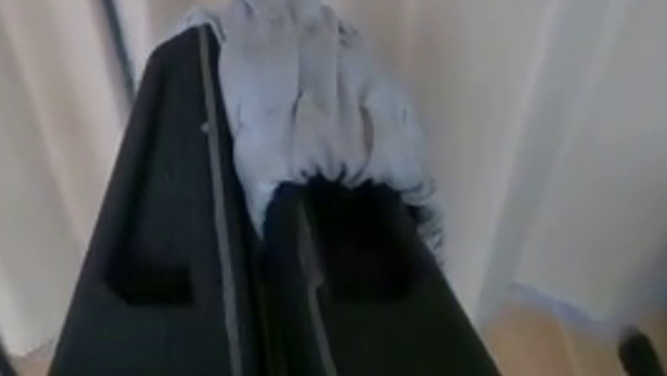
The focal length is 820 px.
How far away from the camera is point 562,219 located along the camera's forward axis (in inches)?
42.96

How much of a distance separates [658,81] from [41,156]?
66.8cm

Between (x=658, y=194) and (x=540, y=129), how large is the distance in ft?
0.640

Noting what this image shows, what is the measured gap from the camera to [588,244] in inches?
43.75

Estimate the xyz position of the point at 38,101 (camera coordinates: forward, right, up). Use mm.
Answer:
(857, -326, 94)

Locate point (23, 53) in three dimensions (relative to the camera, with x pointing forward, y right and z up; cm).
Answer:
(79.8, -32.2, 13.8)

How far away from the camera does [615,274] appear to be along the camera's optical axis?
3.734ft

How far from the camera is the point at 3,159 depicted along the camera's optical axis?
2.892ft

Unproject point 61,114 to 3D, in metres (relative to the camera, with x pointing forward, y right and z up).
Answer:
(0.850, -0.297, 0.079)

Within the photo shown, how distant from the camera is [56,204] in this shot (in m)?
1.007

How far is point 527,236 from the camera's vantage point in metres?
1.130

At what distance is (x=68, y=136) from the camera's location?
87.4 centimetres

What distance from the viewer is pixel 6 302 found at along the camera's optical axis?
1065 mm

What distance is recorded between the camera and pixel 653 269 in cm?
112.5

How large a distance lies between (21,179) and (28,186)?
0.023 meters
